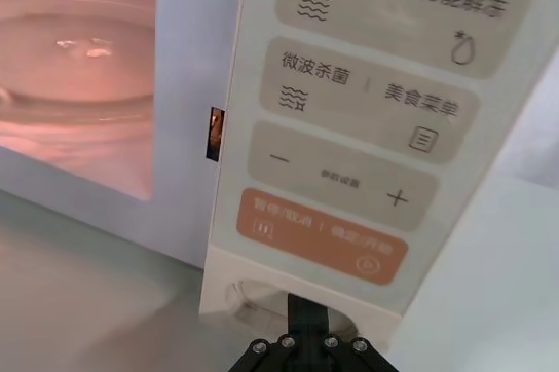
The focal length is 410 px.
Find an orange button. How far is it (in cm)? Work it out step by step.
Location: (297, 229)
Endpoints: (239, 210), (400, 265)
Span in pixels = sqrt((400 - 239)^2 + (265 - 210)^2) = 170 px
True span ≈ 5.9 cm
Distance = focal length * true span / span in pixels = 410 * 5.9 / 170 = 14.2 cm
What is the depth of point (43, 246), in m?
0.218
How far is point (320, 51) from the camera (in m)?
0.109
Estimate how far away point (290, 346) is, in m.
0.139
